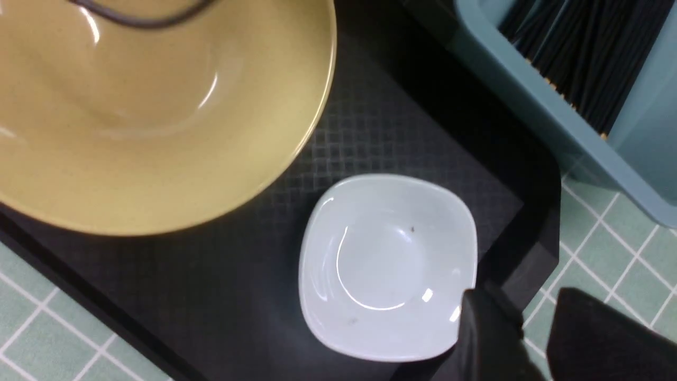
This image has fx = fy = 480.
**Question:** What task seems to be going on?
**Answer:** The gripper seems to be moving dishes into or out of a tray.

**Question:** What would you say the width of the white plate located at (386, 264) is? Use a full sentence.
**Answer:** From the image, the width of the white plate located at (386, 264) is estimated at 12.5 cm.

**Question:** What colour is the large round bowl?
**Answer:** Yellowish tan

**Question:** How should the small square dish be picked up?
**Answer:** Grip it gently by the rim and keep it level so it doesn't slip or chip.

